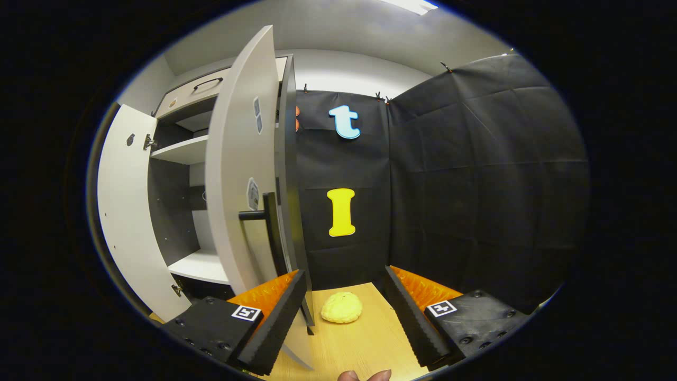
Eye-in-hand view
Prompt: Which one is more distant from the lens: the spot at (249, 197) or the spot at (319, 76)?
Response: The spot at (319, 76).

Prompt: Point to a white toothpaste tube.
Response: White toothpaste tube not visible.

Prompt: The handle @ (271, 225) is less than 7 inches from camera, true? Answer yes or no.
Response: Yes.

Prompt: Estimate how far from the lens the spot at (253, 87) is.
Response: 6.1 inches.

